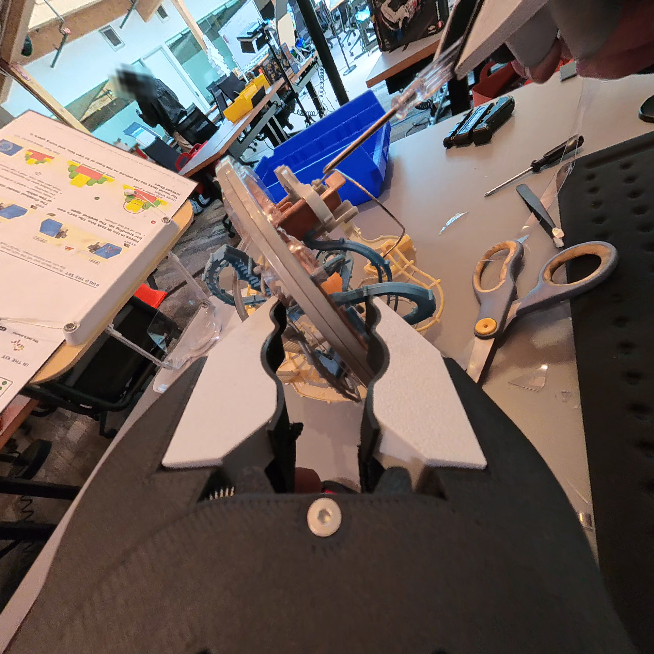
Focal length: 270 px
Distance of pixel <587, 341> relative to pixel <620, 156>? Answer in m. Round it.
~0.21 m
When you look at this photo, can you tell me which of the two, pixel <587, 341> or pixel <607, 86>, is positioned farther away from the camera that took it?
pixel <607, 86>
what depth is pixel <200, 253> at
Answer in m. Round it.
~3.29 m
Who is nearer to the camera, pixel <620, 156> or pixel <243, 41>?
pixel <620, 156>
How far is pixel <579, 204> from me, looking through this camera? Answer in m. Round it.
~0.26 m
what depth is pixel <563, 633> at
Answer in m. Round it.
~0.04 m
